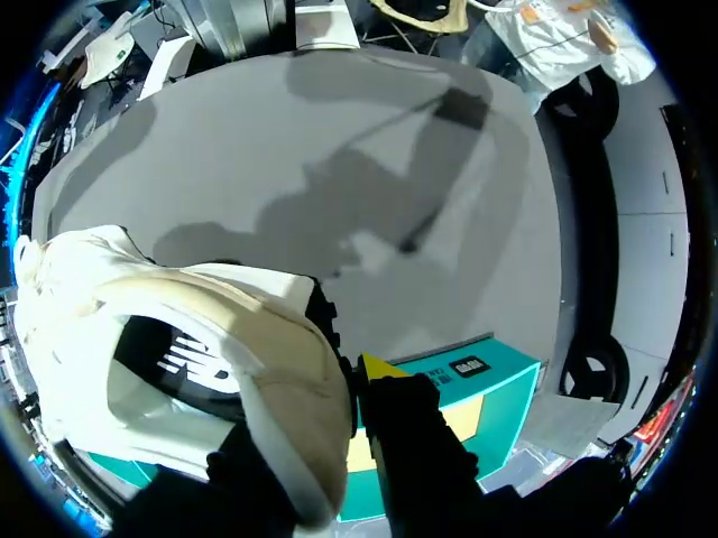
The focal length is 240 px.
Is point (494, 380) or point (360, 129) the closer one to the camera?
point (494, 380)

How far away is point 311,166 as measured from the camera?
1.106ft

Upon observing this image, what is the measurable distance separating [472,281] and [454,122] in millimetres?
310

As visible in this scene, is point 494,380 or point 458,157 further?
point 458,157

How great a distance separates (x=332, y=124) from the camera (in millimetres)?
336

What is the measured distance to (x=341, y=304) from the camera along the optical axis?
0.359 metres

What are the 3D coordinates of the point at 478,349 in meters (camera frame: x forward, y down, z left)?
(0.372, 0.148, -0.231)

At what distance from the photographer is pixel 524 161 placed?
0.400 m

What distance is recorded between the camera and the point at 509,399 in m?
0.336

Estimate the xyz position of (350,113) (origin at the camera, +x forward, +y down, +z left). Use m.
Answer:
(0.339, -0.260, 0.002)

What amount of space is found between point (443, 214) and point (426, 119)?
0.605ft

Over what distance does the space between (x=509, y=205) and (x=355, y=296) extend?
363 mm

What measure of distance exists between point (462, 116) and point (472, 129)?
0.113ft

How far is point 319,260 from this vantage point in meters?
0.350

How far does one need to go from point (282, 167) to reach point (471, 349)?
17.62 inches

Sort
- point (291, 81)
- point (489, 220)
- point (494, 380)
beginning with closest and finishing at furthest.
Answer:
point (494, 380), point (291, 81), point (489, 220)

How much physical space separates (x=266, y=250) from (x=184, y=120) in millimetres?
310

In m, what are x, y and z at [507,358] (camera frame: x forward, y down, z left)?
(0.315, 0.150, -0.261)

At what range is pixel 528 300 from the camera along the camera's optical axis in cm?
42.1

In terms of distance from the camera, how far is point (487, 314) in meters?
0.403

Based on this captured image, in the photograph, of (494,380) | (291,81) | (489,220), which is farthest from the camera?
(489,220)

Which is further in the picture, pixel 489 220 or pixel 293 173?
pixel 489 220

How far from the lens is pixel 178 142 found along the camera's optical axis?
295mm
